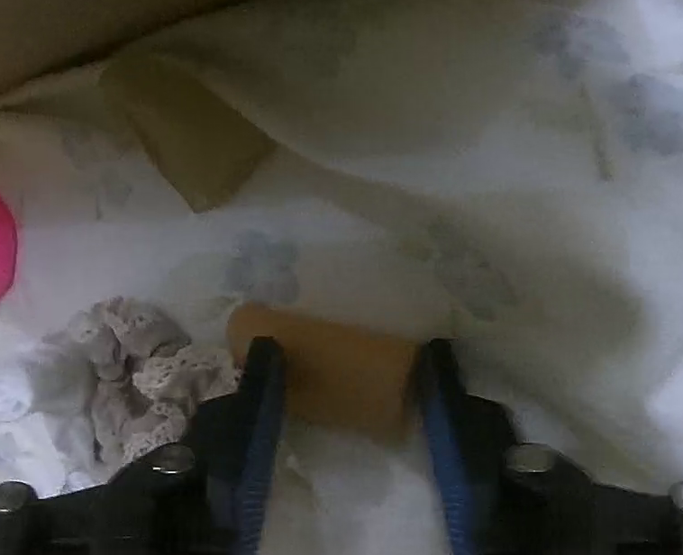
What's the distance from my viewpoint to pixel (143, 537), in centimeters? 6.2 cm
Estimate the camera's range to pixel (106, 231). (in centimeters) 16.3 cm
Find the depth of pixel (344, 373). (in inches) 4.9 in
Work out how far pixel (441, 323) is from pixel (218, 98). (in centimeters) 7.4 cm
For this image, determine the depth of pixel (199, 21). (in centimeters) 12.0 cm
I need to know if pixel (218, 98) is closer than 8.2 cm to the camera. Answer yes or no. No
